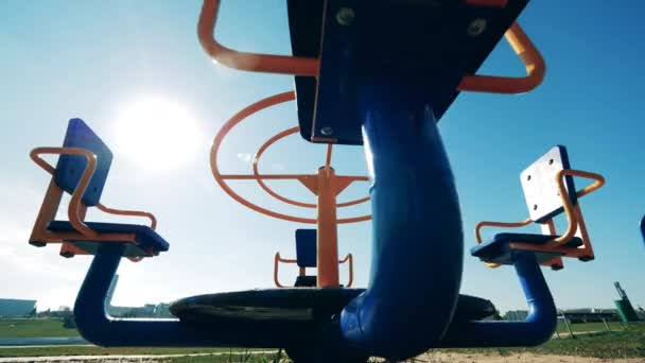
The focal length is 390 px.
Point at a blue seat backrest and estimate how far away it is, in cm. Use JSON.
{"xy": [80, 161], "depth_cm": 127.1}
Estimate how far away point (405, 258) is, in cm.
68.7
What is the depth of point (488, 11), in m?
0.733
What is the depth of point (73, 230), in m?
1.131
